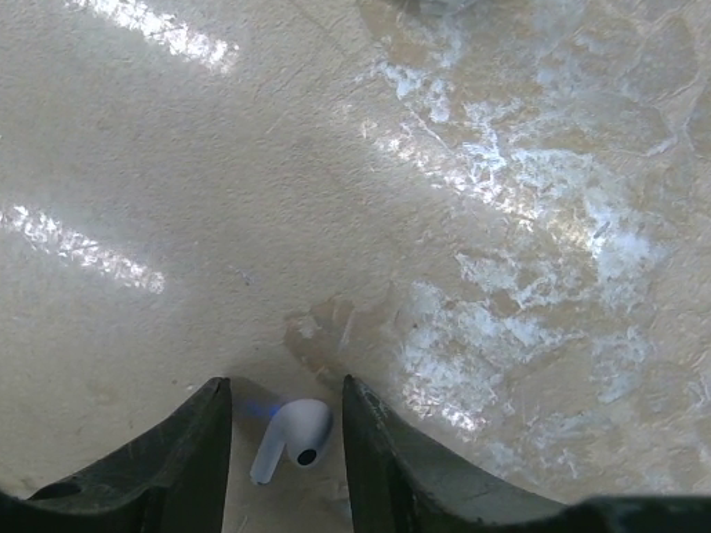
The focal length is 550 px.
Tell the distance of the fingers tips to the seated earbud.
0.012 metres
